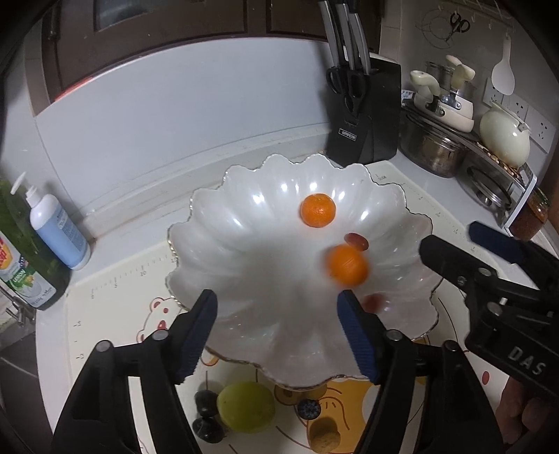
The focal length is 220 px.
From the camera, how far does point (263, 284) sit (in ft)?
0.763

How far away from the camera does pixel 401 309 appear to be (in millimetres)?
180

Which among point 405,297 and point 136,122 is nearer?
point 405,297

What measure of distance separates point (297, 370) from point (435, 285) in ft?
0.490

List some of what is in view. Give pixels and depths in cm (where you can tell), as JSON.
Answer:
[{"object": "black knife block", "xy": [365, 112], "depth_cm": 30.9}, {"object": "white scalloped bowl", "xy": [245, 265], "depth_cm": 24.8}, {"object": "rack", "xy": [494, 161]}, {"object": "red date", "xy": [356, 242], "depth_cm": 25.3}, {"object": "green fruit", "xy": [246, 407], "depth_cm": 12.2}, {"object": "brown ball", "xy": [325, 435]}]

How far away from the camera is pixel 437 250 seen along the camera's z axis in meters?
0.095

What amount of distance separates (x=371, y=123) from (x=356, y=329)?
36.4 centimetres

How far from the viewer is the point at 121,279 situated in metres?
0.237

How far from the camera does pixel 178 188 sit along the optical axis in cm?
33.2

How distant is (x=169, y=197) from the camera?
0.332 metres

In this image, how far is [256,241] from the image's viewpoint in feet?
0.889

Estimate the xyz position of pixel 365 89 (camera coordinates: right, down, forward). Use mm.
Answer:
(143, -238, 264)

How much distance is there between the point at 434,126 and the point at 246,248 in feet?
1.623

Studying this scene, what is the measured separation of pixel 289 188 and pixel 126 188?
26.6cm

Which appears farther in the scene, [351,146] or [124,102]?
[351,146]

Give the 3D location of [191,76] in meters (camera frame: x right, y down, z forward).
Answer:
(-0.124, -0.234, 0.229)

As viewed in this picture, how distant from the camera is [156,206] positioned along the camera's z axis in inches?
12.85

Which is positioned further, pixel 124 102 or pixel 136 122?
pixel 136 122
